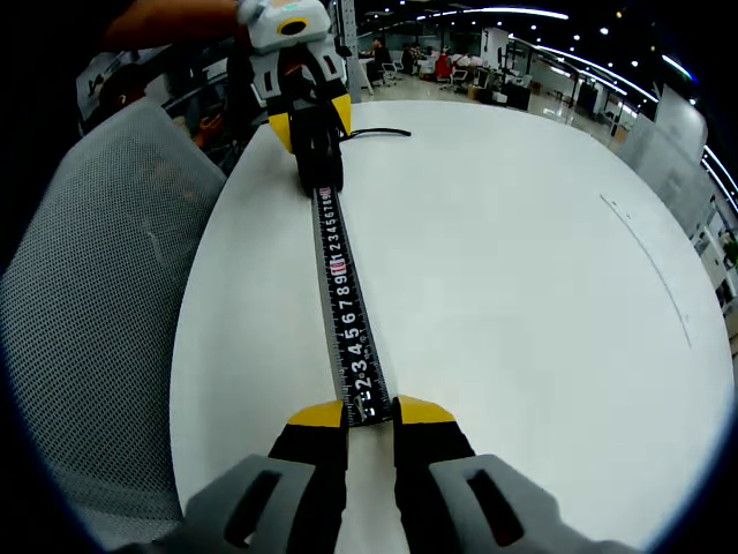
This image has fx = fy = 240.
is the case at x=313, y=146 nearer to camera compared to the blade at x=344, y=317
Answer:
nope
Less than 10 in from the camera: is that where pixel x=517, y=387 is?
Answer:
yep
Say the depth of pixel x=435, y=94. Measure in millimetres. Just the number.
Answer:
3023
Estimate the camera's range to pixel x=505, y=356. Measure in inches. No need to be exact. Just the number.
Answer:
5
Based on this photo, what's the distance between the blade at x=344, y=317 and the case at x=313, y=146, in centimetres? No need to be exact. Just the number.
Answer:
16
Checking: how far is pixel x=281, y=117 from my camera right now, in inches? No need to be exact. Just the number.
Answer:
8
